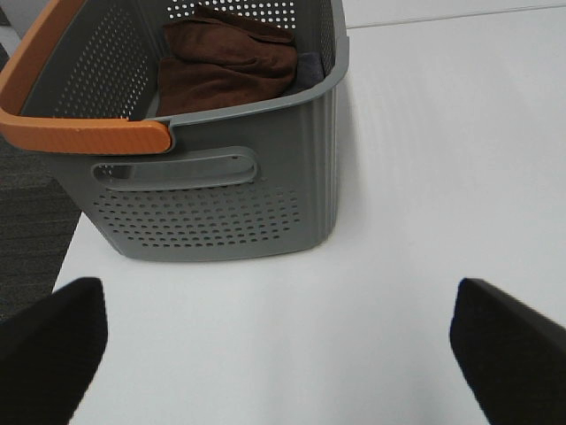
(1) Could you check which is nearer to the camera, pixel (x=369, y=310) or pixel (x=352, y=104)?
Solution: Pixel (x=369, y=310) is the nearer one.
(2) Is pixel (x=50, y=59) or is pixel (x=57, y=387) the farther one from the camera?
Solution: Looks like pixel (x=50, y=59).
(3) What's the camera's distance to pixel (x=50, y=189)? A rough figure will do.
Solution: Roughly 164 cm from the viewpoint.
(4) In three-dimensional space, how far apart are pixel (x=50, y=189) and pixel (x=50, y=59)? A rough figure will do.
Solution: Somewhere around 141 cm.
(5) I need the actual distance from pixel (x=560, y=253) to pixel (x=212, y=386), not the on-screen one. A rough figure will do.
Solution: Estimated: 32 cm.
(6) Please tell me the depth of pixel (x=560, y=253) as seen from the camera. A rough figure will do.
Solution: About 39 cm from the camera.
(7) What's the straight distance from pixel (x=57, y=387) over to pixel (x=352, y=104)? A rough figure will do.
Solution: Best guess: 51 cm.
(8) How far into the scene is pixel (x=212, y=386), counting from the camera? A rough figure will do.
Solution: Roughly 35 cm from the viewpoint.
